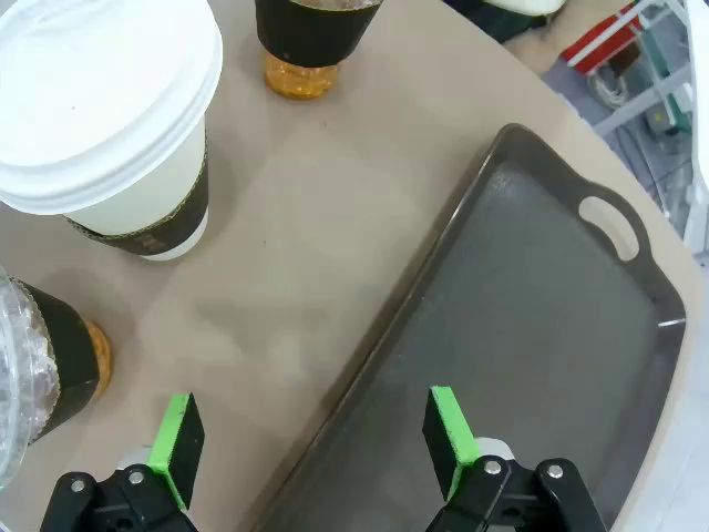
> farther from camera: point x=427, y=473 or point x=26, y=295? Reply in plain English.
Measured from the camera, the farther of point x=427, y=473 and point x=26, y=295 is point x=427, y=473.
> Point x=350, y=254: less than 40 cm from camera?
yes
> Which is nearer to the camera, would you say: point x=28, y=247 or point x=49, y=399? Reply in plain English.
For point x=28, y=247 versus point x=49, y=399, closer to the camera is point x=49, y=399.
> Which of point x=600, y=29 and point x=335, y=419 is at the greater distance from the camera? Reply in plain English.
When point x=600, y=29 and point x=335, y=419 are compared by camera distance, the farther is point x=600, y=29.
